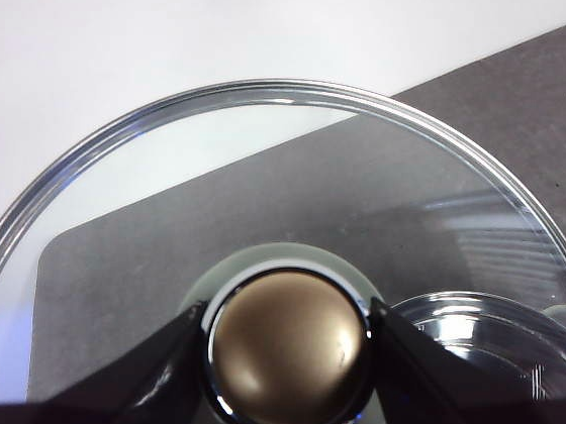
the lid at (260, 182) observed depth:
27 in
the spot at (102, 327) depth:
25 in
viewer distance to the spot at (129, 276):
26 in
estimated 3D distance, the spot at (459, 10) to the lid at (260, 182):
15 in
